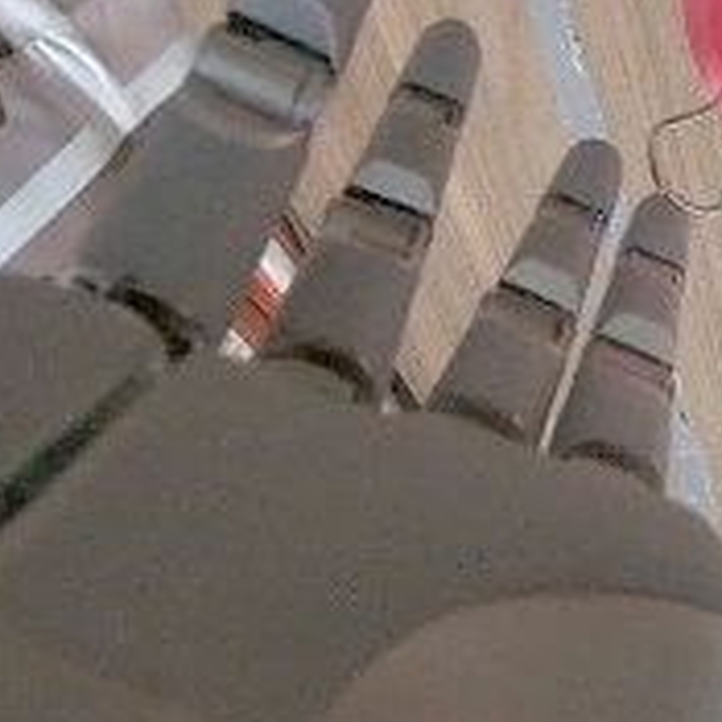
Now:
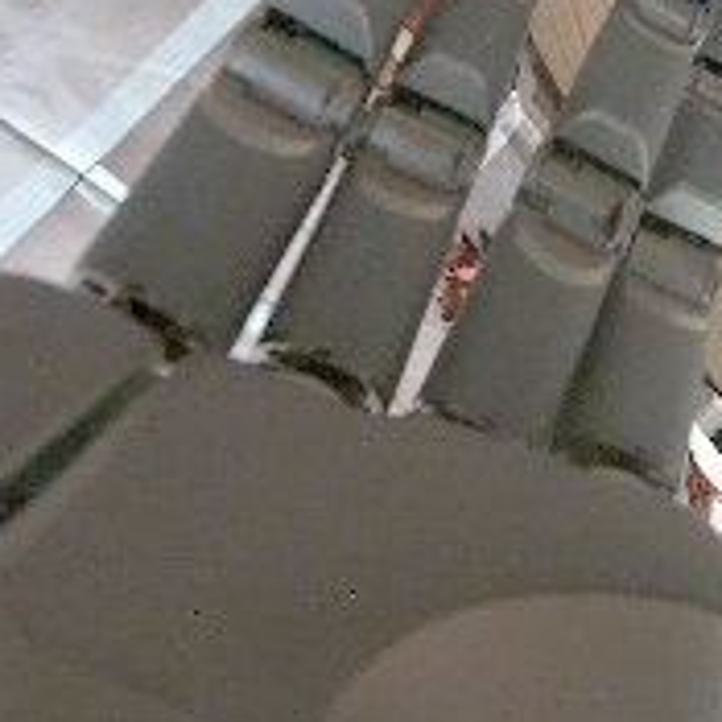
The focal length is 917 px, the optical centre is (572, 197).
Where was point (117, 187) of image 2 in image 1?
out of view
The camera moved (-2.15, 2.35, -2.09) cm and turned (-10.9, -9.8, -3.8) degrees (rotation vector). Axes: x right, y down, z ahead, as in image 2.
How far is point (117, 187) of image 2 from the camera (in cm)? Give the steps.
Match in image 1: out of view, so can't triangulate
Depth by eye ≈ 46.4 cm
